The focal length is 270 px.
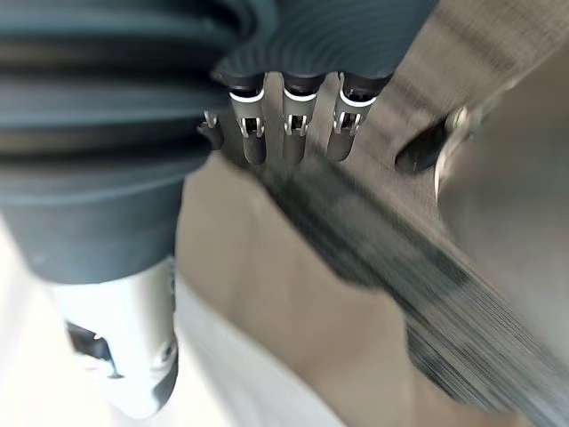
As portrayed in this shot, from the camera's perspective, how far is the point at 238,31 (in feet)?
0.174

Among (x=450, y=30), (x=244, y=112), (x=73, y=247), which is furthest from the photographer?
(x=450, y=30)

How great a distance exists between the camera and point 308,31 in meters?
0.060

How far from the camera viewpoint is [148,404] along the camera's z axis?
0.093 meters

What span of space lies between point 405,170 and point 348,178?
0.129 meters

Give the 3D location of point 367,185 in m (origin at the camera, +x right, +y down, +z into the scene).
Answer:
(0.218, -0.093, 0.650)

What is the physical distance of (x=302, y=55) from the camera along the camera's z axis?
2.64 inches

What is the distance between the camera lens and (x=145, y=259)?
0.071 m

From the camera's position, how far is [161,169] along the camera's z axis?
0.060m

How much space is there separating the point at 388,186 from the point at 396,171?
0.125 ft

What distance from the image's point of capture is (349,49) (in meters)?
0.067

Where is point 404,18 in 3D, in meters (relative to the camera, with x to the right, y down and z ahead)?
(0.029, -0.048, 0.062)

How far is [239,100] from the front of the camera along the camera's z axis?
4.80 inches

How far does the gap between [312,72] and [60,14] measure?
5.6 centimetres

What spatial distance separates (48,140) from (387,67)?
0.083 meters

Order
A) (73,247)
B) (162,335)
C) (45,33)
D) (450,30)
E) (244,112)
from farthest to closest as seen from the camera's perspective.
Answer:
(450,30) > (244,112) > (162,335) > (73,247) > (45,33)

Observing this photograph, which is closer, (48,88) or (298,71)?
(48,88)

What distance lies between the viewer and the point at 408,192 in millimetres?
629

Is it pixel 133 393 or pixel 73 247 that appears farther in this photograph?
pixel 133 393

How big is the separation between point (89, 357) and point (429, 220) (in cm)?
69.2

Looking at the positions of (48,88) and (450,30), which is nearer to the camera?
(48,88)

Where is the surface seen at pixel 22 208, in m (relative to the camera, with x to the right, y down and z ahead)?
(-0.053, -0.003, 0.056)

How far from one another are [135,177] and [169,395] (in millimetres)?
85
